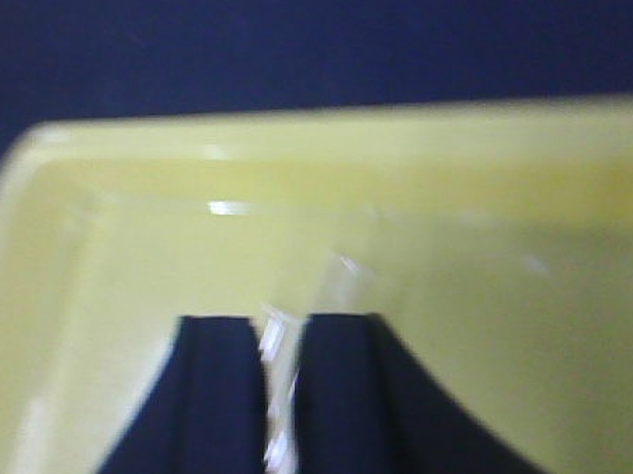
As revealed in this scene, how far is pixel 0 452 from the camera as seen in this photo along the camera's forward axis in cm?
30.5

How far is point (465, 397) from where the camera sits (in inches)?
8.80

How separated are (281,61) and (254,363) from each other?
23.1 centimetres

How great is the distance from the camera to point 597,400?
0.670 feet

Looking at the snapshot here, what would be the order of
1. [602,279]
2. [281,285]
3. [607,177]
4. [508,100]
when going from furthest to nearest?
[281,285] > [508,100] > [602,279] > [607,177]

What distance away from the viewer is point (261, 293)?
0.895 ft

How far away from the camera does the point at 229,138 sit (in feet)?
0.850

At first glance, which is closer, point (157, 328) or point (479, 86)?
point (479, 86)

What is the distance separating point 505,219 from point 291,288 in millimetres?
86

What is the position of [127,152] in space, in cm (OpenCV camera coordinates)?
(-8.2, -3.6, 29.2)

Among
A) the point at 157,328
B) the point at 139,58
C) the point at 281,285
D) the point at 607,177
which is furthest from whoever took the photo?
the point at 139,58

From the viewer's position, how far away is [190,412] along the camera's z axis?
85mm

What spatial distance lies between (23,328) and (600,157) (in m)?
0.248

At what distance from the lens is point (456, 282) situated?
0.762ft

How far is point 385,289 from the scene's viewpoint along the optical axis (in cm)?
24.6

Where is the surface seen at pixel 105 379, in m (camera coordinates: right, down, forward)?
(-0.093, 0.063, 0.307)

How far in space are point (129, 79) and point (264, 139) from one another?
145mm

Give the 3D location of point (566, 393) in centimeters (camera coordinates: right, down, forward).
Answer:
(7.1, 4.4, 20.9)

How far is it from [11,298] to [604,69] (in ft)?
0.838

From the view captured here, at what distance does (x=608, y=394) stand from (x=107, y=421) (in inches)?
7.84

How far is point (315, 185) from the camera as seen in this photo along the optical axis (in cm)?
24.9

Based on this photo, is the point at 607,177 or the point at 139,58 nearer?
the point at 607,177

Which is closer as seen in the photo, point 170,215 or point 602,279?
point 602,279
